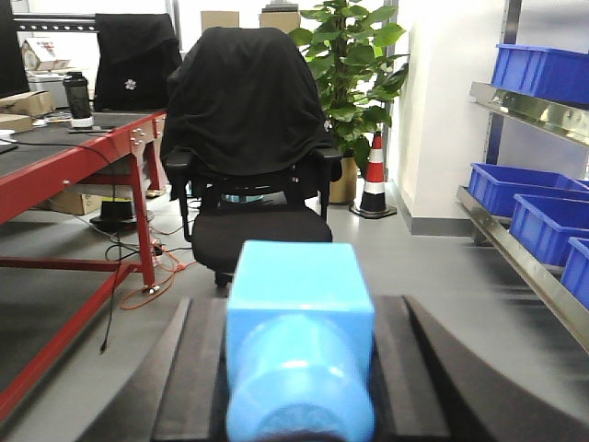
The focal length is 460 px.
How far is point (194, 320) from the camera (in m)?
0.097
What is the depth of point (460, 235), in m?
2.555
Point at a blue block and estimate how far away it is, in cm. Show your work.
Pixel: (299, 322)
Edge pixels: (225, 341), (374, 341)
Size in pixels = 374 - 225 = 149 px
Physical size ≈ 2.9 cm
Depth = focal length · physical size / size in pixels = 460 · 2.9 / 149 = 9.0 cm
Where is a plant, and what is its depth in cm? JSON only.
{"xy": [349, 54], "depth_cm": 263.3}
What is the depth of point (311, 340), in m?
0.081
